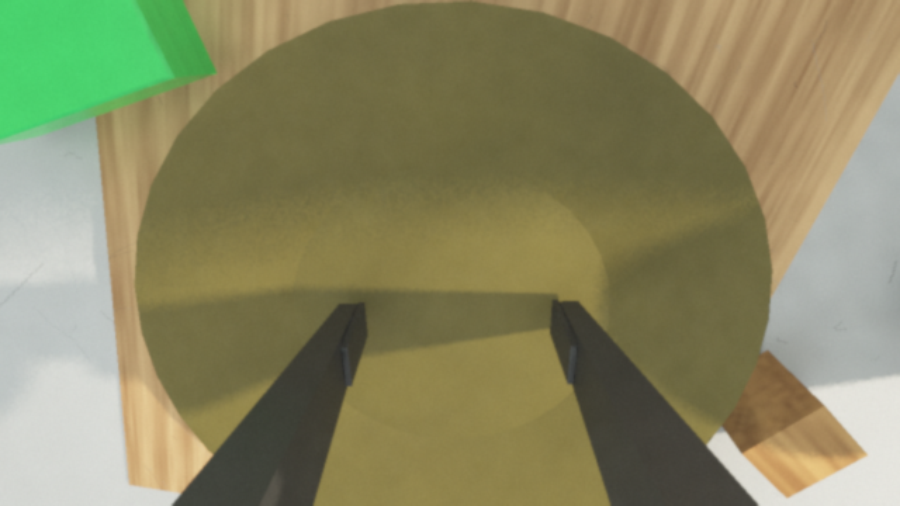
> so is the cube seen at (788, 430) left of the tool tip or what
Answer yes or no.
no
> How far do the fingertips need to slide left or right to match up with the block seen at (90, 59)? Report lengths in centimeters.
8.2 centimeters left
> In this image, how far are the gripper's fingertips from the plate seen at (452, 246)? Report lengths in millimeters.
23 millimeters
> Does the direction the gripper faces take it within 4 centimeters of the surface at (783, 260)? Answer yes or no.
no
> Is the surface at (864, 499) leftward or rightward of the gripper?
right
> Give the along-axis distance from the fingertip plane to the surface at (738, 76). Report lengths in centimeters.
0.6 centimeters
